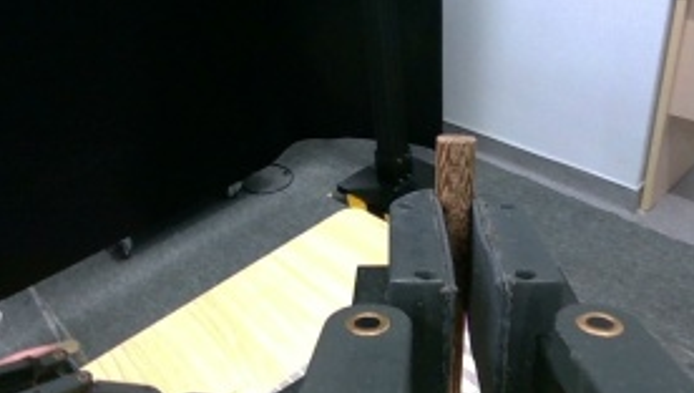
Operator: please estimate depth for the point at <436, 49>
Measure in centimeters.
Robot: 149.4 centimeters
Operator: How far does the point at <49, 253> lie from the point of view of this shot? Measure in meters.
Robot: 1.524 meters
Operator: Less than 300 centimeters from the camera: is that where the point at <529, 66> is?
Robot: yes
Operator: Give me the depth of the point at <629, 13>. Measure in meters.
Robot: 1.324 meters
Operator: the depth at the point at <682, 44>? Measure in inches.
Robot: 49.8 inches
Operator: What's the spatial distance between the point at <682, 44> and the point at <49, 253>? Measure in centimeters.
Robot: 171.1 centimeters
